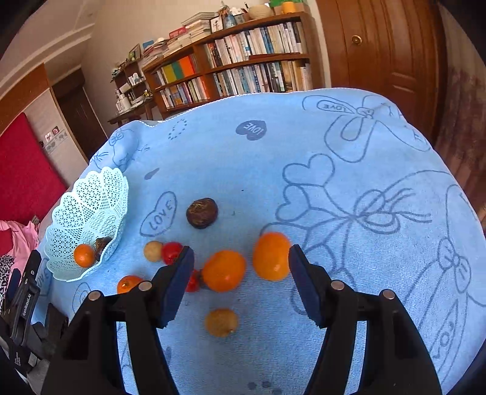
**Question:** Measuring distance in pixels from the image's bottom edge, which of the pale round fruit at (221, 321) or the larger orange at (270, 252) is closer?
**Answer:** the pale round fruit

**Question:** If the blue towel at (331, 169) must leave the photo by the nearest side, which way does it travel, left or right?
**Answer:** right

